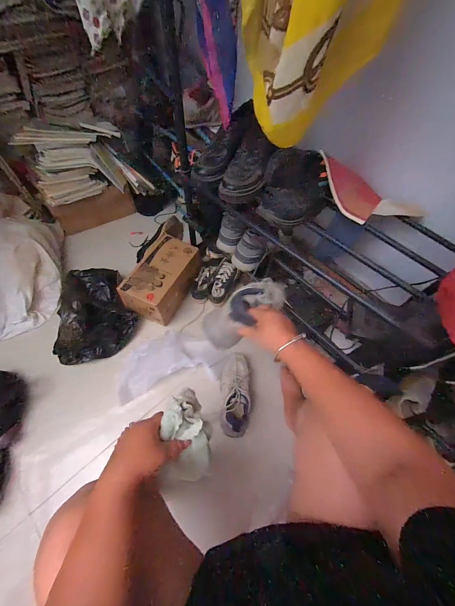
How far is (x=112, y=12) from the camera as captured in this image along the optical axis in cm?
52.2

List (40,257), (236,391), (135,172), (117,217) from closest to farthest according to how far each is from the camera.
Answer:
(236,391)
(40,257)
(135,172)
(117,217)

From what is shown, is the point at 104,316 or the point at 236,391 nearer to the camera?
the point at 236,391

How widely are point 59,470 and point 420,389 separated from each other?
41.03 inches

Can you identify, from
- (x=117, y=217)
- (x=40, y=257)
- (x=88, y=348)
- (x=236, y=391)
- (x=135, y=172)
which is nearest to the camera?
(x=236, y=391)

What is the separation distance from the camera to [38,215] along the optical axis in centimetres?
115.8

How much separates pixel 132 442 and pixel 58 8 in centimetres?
148.5

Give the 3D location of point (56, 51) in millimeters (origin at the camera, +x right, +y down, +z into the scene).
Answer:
(-677, -997, 941)

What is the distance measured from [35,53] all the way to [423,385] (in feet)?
5.530

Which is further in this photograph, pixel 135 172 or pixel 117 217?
pixel 117 217

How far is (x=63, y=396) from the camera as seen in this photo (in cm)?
83.9

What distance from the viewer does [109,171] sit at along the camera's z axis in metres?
1.033

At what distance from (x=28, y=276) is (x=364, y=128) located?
1223mm

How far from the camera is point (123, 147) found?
41.99 inches

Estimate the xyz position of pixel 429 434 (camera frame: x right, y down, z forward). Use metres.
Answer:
(0.433, 0.283, 0.510)

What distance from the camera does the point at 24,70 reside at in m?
0.909

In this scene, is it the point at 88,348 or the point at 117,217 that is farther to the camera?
the point at 117,217

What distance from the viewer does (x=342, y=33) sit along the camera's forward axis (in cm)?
46.9

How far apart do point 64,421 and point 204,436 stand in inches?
26.02

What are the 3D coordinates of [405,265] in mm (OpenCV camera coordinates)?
(456, -95, 609)

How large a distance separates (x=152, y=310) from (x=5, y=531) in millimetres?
724

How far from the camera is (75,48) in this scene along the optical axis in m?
0.957

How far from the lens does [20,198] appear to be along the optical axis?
1.094 metres
